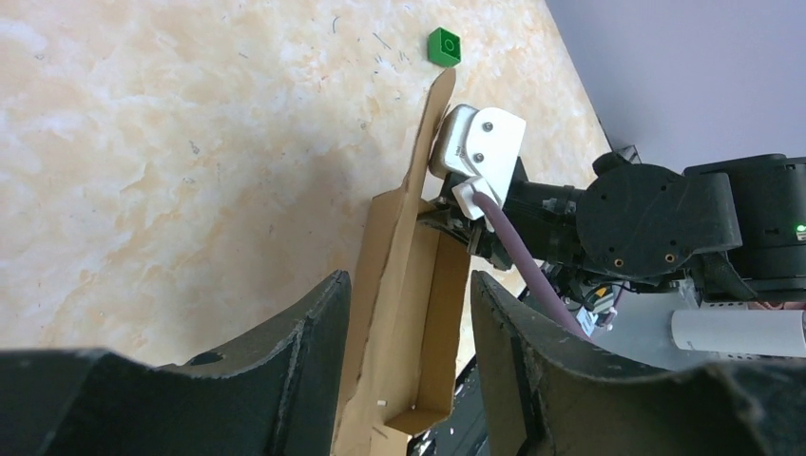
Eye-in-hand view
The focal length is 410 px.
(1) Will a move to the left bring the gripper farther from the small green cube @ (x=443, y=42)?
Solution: Yes.
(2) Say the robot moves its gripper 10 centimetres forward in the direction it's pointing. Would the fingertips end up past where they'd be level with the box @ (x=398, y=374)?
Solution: Yes.
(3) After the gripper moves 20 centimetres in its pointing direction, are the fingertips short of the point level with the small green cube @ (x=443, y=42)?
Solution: Yes.
